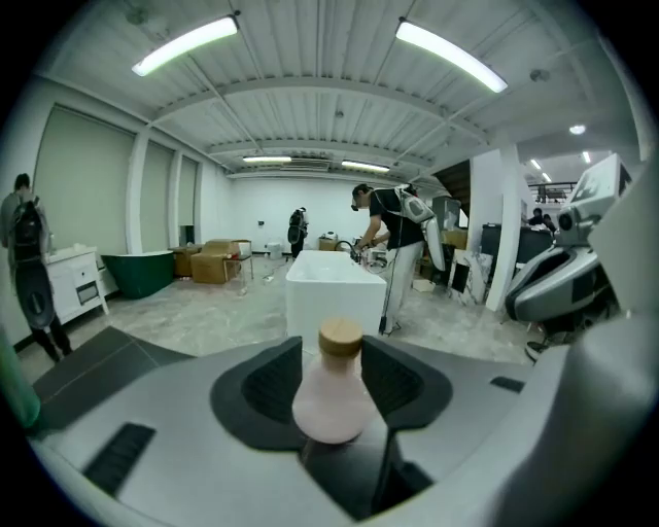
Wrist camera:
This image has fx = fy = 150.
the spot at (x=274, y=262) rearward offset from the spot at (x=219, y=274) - 1.62 metres.
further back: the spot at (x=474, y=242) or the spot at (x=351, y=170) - The spot at (x=351, y=170).
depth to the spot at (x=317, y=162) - 3.41 metres.
